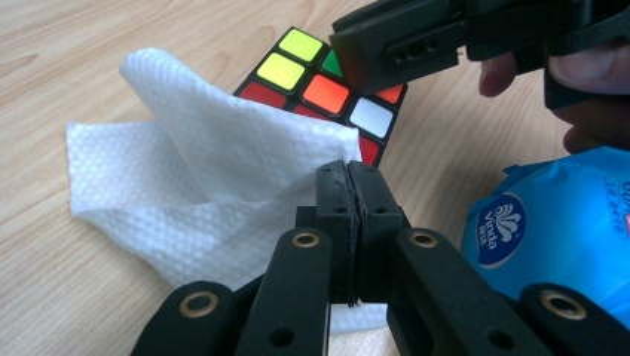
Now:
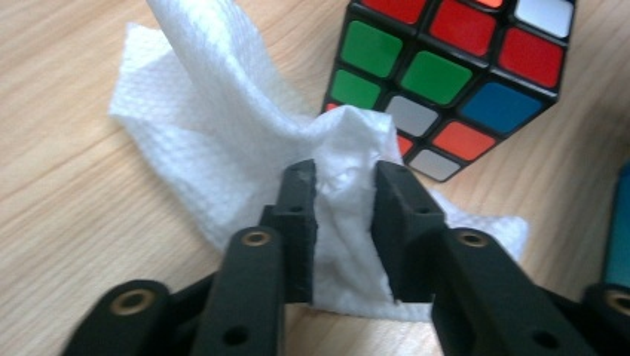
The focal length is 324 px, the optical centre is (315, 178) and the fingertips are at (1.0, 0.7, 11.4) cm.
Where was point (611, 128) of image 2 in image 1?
[461, 184]
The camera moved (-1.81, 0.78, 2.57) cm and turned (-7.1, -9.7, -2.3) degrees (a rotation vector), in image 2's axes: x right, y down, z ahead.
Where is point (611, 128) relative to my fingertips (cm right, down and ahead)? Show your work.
Match in image 1: (461, 184)
Lens distortion: small
Without the rotation = (461, 184) rotated by (7.1, 9.7, 2.3) degrees = (535, 150)
Disparity in x = 535 − 611 = -76 px
Pixels from centre = 535 − 315 = 220 px
Depth = (focal length × move right − pixels from centre × move ahead) / disparity = (324 × (-1.81) − 220 × 2.57) / (-76) = (-586.44 − 565.4) / (-76) = -1151.84 / (-76) = 15.2 cm
Right of the camera ≈ 14.1 cm
Down from the camera ≈ -2.4 cm
Offset = (right, down, depth) − fingertips = (14.1, -2.4, 15.2) − (1.0, 0.7, 11.4) = (13.1, -3.1, 3.8) cm
Between the fingers? no
